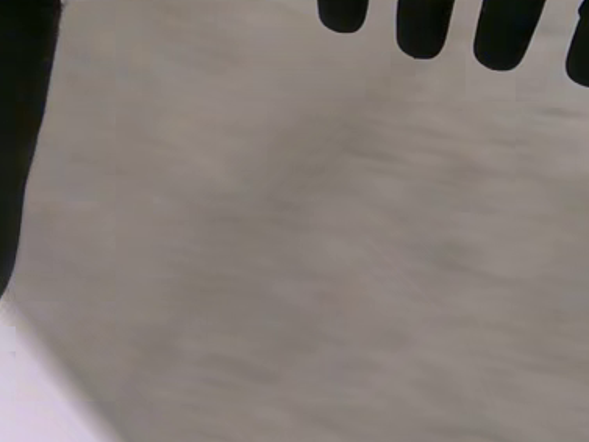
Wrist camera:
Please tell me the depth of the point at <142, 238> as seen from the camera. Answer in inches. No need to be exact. 28 inches.
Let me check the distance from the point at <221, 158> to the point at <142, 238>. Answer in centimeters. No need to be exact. 13 centimeters.
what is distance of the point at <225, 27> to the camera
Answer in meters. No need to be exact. 0.76 meters.
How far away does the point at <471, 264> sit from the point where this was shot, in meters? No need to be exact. 0.60 meters.
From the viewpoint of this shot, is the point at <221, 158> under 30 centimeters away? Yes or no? No.
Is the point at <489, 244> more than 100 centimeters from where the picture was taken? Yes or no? No.
